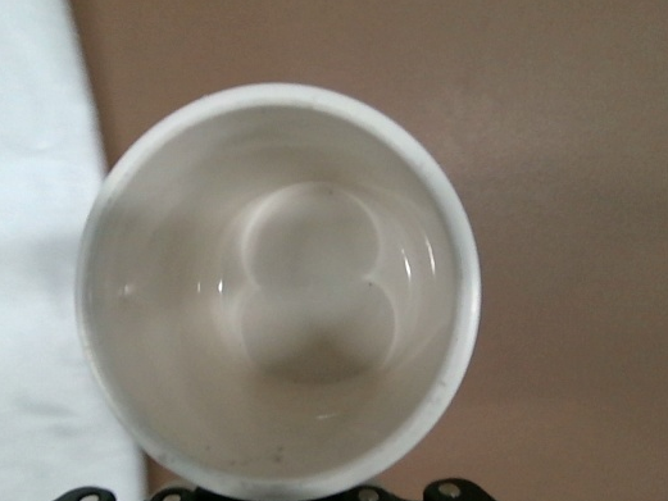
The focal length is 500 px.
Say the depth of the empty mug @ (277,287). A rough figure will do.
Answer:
Around 21 cm.
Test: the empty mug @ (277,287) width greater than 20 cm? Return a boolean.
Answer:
False
